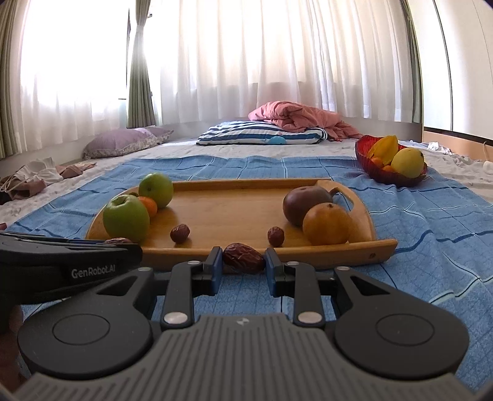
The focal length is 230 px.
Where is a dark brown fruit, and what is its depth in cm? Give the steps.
Pixel: (296, 204)
Endpoints: (285, 217), (322, 187)
Apparent size = √((322 − 285)² + (217 − 187)²) = 48 px
True size ≈ 6.0 cm
Distance = focal length × true size ÷ apparent size = 230 × 6.0 ÷ 48 = 28.8 cm
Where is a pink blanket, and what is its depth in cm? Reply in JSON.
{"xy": [293, 117], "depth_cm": 115.4}
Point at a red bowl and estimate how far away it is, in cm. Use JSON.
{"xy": [384, 177], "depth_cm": 46.7}
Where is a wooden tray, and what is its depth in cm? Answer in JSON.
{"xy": [223, 212], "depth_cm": 34.2}
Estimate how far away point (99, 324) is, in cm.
4.7
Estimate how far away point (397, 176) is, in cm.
44.6
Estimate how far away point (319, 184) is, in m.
0.410
